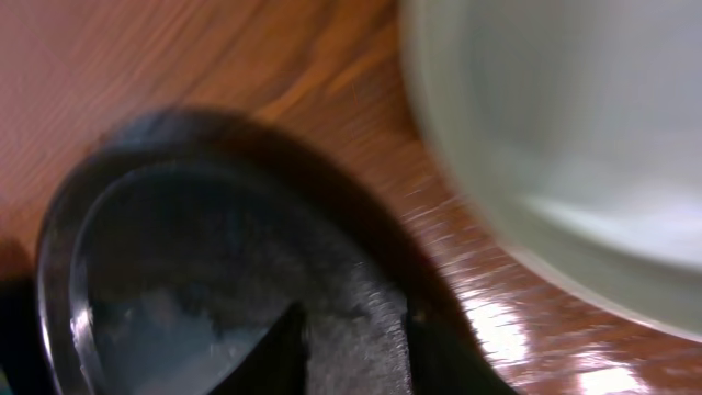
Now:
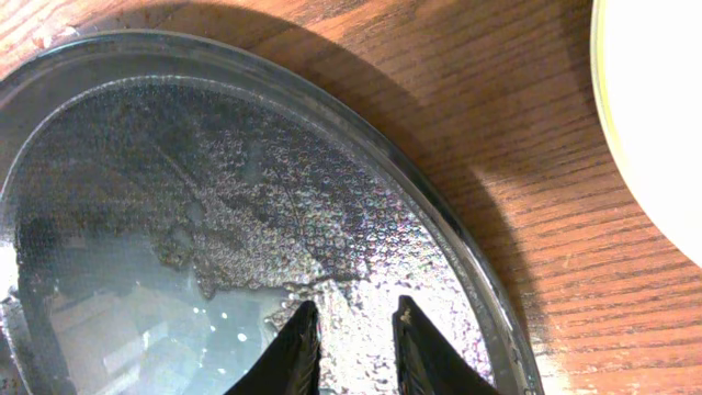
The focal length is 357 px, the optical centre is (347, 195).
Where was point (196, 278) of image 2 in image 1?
[209, 319]
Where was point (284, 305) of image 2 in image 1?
hidden
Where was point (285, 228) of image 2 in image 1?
[262, 273]
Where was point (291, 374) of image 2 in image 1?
on the gripper
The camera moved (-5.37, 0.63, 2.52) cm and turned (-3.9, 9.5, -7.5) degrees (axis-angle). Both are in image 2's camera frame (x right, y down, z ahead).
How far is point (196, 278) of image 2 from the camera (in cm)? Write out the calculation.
In image 1: (209, 319)
Lens distortion: small
With the camera's turn undone = (209, 319) rotated by (3.9, -9.5, 7.5) degrees = (124, 278)
Parallax in x = 124 - 196 = -72 px
Pixels from centre = 124 - 347 = -223 px
Depth = (focal length × move right - pixels from centre × move ahead) / parallax = (357 × (-5.37) - (-223) × 2.52) / (-72) = (-1917.09 - (-561.96)) / (-72) = -1355.13 / (-72) = 18.8 cm
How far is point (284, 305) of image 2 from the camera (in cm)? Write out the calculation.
In image 1: hidden, so can't triangulate
Estimated depth ≈ 16.9 cm
